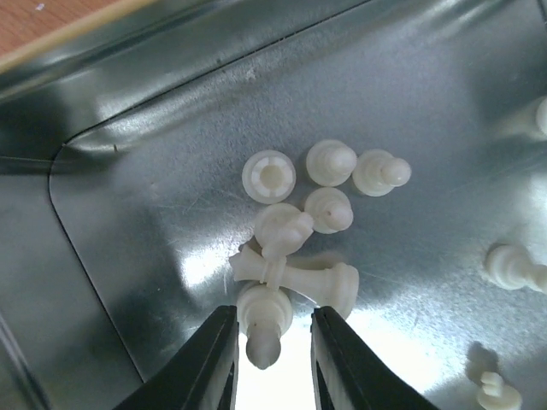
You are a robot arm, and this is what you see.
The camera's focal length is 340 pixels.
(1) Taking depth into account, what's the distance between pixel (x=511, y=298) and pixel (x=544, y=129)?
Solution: 6.2 centimeters
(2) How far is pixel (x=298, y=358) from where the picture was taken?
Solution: 12.3 centimeters
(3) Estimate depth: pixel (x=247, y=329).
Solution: 10.6 centimeters
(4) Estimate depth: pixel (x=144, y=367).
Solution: 12.1 centimeters
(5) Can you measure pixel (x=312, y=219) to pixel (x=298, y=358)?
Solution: 5.3 centimeters
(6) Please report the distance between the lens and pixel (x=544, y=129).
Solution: 11.5 centimeters
